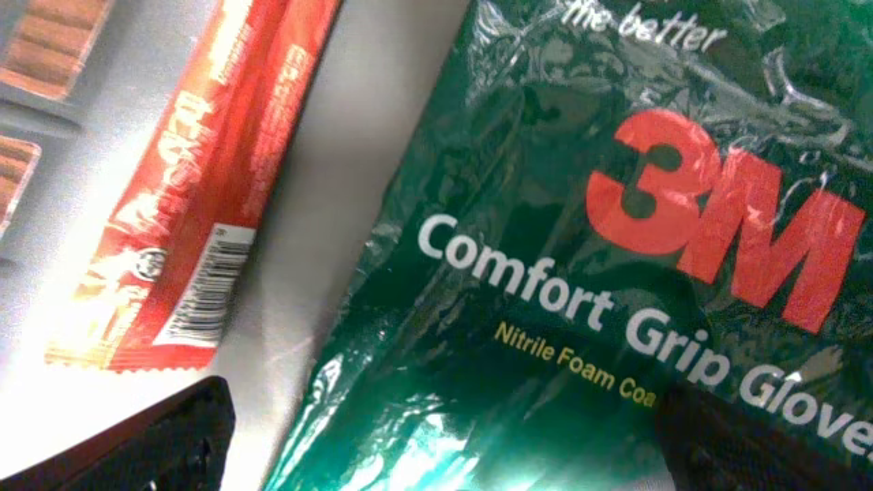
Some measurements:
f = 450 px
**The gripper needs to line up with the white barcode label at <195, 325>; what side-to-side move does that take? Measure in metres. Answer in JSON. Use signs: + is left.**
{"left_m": 0.06}

